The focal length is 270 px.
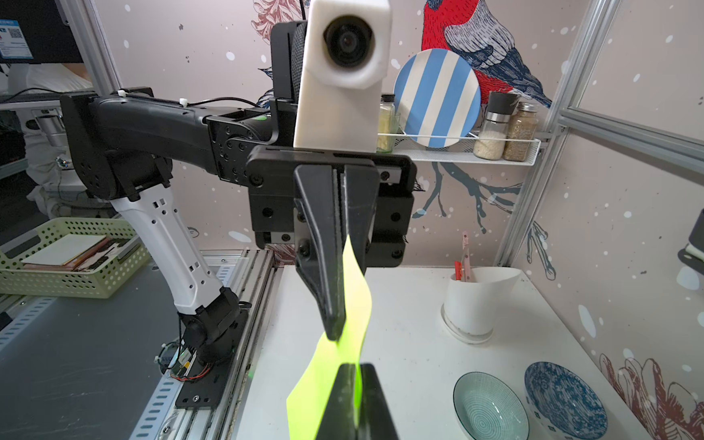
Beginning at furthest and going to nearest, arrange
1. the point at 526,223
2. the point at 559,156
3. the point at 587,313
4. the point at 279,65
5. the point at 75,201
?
the point at 75,201 > the point at 526,223 > the point at 559,156 > the point at 587,313 > the point at 279,65

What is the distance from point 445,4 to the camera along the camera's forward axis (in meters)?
0.564

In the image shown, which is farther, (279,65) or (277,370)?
(277,370)

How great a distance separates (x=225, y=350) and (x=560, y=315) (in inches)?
30.72

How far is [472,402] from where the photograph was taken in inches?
18.19

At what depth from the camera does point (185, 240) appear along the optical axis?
1.393ft

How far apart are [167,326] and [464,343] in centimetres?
64.7

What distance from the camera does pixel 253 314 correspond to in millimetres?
629

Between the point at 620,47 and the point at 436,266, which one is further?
the point at 436,266

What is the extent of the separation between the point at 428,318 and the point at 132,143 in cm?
61.8

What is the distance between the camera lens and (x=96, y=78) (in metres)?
0.561

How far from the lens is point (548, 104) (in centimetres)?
65.9

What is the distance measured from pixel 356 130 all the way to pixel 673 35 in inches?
26.20

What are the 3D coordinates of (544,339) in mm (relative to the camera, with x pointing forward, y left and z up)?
(607, -436, -252)

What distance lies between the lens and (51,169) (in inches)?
43.55

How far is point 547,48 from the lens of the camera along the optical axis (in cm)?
60.6

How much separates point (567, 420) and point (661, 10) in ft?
2.255

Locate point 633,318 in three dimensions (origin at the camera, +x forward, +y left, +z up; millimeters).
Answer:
(516, -543, -177)

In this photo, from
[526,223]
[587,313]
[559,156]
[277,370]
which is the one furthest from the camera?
[526,223]

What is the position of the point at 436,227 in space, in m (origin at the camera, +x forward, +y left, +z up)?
(0.814, -0.254, -0.020)

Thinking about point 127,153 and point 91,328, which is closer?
point 127,153

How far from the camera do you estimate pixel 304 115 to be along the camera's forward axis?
15.0 centimetres

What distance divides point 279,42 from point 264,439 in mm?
513
